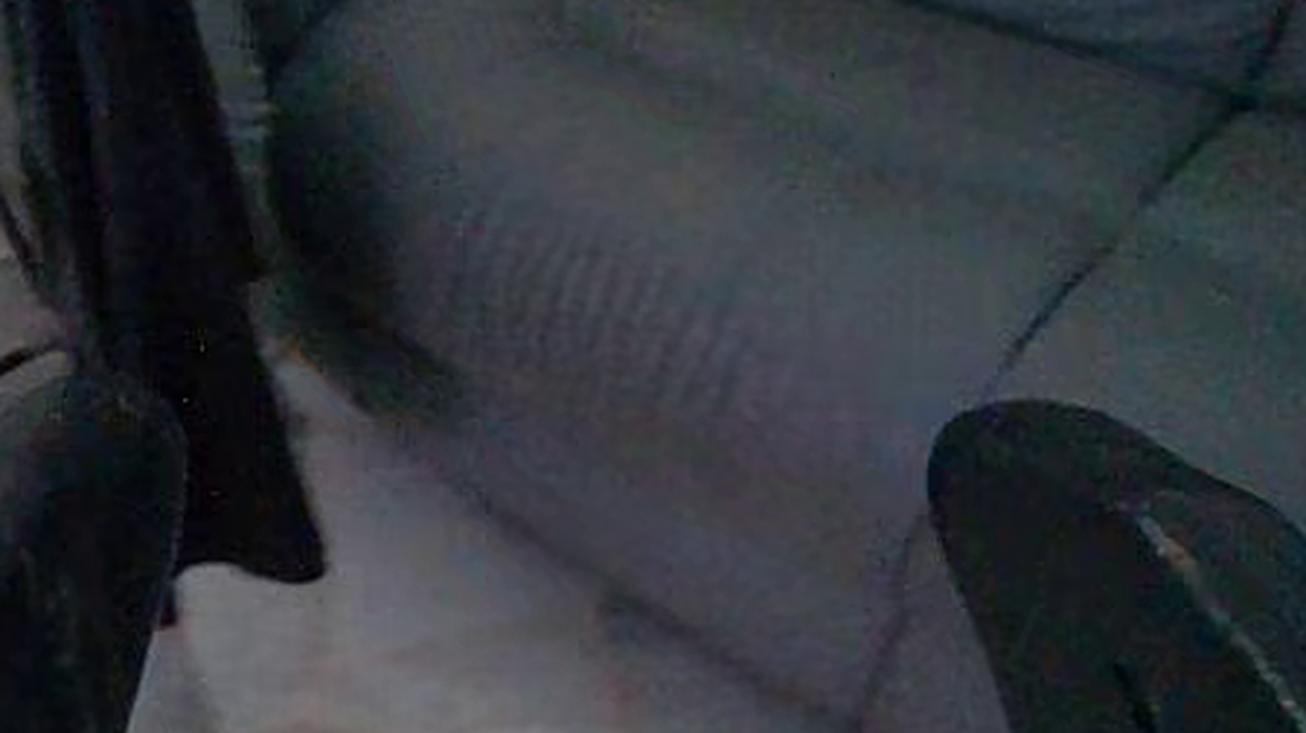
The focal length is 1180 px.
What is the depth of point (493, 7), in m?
0.775
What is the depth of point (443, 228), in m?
0.708
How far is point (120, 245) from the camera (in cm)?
55.5
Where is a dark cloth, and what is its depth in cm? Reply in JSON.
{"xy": [132, 184], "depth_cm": 55.1}
